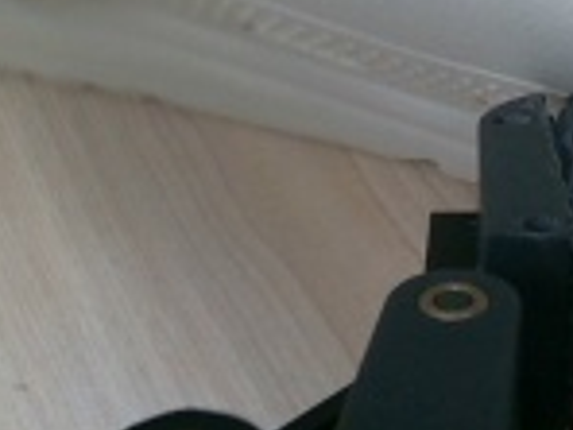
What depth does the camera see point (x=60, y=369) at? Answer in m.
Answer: 0.172 m.
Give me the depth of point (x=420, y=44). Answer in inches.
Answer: 4.5 in.
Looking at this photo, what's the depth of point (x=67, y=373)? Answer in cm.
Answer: 17.1 cm.
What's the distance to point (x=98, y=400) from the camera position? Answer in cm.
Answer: 16.6 cm.
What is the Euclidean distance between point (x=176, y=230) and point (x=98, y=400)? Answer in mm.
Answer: 33 mm.
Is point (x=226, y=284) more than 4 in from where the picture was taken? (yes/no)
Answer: Yes.
